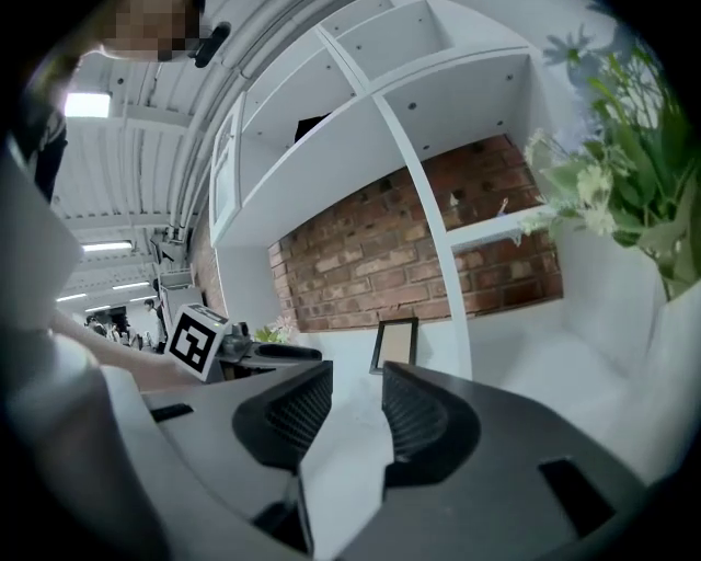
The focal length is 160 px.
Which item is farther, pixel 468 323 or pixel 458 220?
pixel 458 220

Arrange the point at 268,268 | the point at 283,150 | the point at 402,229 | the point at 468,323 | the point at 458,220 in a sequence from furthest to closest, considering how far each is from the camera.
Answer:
the point at 268,268
the point at 283,150
the point at 402,229
the point at 458,220
the point at 468,323

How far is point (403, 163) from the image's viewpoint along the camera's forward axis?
1.211 ft

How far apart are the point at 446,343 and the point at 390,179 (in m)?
0.50

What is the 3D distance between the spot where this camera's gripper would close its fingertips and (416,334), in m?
0.32

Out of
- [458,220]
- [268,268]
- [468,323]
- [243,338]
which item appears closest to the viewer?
[243,338]

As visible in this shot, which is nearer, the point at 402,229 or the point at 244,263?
the point at 402,229

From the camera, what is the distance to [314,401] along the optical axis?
0.288ft

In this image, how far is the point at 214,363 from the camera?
134mm

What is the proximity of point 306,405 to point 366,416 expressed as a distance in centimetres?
45.1

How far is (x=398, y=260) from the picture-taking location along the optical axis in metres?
0.49

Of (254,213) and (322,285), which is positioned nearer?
(254,213)

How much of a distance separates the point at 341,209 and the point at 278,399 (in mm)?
598

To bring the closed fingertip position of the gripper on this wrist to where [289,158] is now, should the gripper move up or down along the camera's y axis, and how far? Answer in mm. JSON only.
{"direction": "up", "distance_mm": 294}

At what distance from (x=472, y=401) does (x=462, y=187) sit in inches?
19.59

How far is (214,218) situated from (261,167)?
0.27 metres

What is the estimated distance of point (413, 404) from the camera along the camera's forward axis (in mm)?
74

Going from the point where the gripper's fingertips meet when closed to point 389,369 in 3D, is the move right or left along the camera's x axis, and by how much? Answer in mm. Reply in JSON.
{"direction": "right", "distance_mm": 31}

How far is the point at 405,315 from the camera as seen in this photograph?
1.613 ft

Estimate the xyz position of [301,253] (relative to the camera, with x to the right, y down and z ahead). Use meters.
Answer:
(-0.229, -0.115, 0.708)

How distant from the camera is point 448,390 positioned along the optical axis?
61 millimetres

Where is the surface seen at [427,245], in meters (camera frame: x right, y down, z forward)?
(0.210, -0.095, 0.437)

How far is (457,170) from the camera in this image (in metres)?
0.36

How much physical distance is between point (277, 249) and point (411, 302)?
0.69m

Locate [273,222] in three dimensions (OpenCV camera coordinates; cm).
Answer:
(-27.6, -19.5, 51.8)

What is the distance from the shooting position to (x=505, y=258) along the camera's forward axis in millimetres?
331

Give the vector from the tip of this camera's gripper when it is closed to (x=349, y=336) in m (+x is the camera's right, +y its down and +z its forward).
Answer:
(-0.004, 0.137, 0.419)
